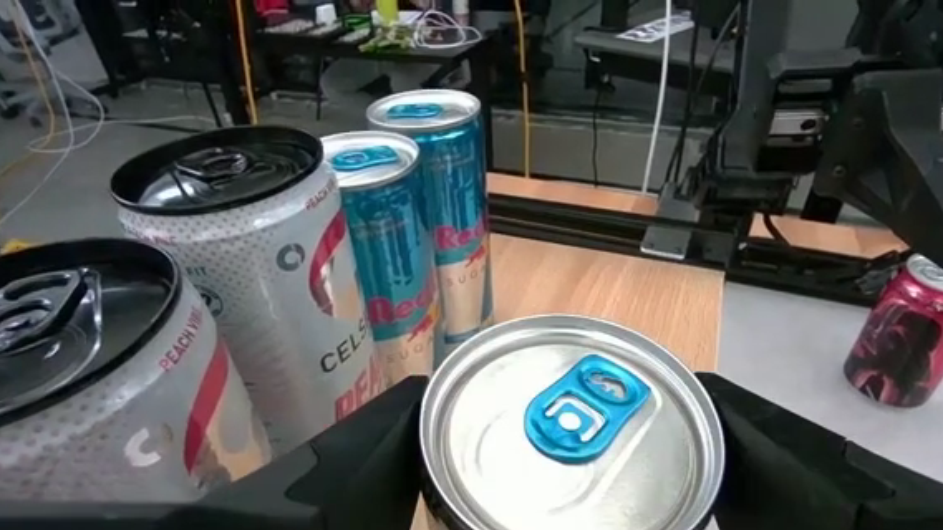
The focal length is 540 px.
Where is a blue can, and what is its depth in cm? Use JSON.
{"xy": [435, 115], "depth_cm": 23.1}
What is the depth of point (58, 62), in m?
3.310
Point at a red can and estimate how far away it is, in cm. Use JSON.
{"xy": [932, 308], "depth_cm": 39.2}
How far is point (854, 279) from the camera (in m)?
0.559
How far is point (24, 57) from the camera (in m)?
3.198
